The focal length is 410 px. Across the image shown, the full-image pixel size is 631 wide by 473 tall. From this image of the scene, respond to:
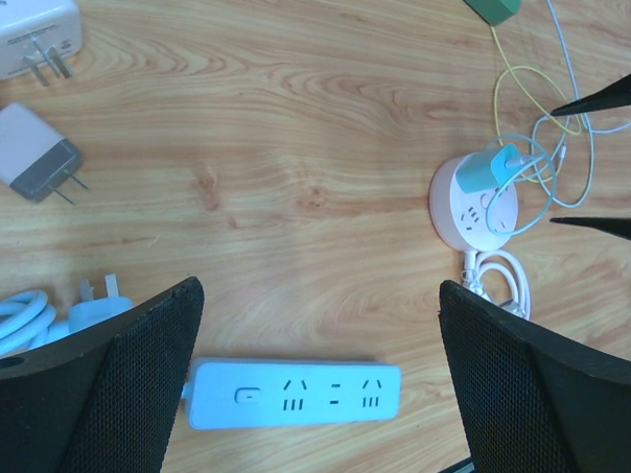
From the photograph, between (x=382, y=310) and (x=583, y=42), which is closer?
(x=382, y=310)

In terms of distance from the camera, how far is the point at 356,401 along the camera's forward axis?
1.057 ft

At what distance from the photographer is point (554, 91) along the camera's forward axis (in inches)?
20.38

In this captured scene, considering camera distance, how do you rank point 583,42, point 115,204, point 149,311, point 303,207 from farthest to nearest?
point 583,42, point 303,207, point 115,204, point 149,311

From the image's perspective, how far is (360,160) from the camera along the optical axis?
37.1 cm

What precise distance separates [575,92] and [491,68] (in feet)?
0.546

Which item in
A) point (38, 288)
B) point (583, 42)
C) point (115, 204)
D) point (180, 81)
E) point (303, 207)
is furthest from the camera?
point (583, 42)

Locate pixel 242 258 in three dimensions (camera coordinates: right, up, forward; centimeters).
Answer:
(-5.6, -1.7, 31.5)

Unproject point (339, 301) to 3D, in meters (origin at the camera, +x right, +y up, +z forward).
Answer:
(0.020, -0.056, 0.352)

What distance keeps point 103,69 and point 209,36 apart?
0.082 m

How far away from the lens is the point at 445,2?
43.4 cm

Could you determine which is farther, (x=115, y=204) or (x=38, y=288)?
(x=115, y=204)

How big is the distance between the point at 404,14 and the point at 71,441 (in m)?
0.444

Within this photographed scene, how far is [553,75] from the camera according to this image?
52.0 cm

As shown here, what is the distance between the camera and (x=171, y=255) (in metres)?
0.291

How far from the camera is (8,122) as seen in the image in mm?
229

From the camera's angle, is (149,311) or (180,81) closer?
(149,311)

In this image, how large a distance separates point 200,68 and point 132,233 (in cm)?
13.4

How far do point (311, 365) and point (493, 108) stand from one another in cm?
35.5

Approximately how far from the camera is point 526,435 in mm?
85

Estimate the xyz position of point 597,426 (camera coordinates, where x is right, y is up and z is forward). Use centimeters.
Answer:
(4.5, -3.0, 6.3)

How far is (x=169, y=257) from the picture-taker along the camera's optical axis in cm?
29.0

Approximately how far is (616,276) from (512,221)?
0.899 feet
